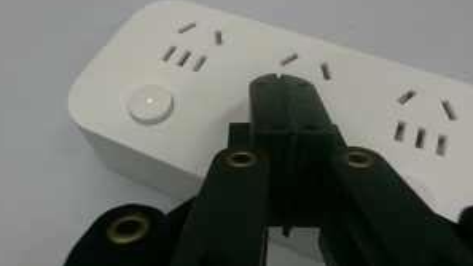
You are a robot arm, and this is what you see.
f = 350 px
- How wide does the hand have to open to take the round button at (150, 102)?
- 15 millimetres
